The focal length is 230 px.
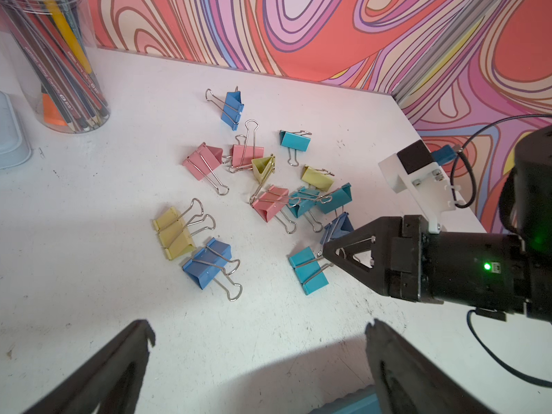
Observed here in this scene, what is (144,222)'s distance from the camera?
0.873 feet

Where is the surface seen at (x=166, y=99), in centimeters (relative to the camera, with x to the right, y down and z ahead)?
(-18.4, -16.8, 36.8)

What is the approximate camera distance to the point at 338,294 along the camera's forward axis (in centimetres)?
33.2

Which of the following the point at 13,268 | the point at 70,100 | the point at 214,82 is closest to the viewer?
the point at 13,268

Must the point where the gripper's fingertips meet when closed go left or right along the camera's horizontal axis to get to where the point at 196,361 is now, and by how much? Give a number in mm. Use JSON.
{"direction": "left", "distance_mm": 72}

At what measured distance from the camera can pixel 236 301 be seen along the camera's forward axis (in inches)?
10.64

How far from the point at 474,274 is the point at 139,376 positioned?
9.22 inches

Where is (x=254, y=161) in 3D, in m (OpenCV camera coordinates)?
(-0.033, -0.062, 0.334)

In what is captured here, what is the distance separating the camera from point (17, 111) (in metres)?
0.260

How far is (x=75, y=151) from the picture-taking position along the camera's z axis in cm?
26.9

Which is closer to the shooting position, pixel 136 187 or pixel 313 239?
pixel 136 187

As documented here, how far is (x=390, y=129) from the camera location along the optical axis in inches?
24.54

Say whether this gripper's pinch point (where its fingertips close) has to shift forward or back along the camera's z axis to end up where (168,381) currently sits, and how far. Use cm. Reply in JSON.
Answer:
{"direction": "forward", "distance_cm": 11.6}

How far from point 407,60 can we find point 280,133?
1.679 feet

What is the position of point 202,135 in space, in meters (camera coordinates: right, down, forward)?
(-0.120, -0.109, 0.364)

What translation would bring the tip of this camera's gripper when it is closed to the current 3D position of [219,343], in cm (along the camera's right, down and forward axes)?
(-5.2, 8.7, 14.8)

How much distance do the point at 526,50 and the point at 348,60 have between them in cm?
36.1

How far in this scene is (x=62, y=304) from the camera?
202 millimetres

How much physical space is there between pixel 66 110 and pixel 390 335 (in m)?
0.370

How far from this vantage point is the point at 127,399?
7.9cm

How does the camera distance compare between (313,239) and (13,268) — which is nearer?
(13,268)

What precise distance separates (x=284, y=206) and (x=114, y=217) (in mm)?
229

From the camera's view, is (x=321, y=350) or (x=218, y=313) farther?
(x=321, y=350)

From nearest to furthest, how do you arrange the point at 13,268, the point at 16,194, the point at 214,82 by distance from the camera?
the point at 13,268
the point at 16,194
the point at 214,82

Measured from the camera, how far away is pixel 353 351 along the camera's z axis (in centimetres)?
30.3

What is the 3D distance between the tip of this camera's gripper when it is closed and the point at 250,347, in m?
0.186

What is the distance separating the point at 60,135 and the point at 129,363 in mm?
323
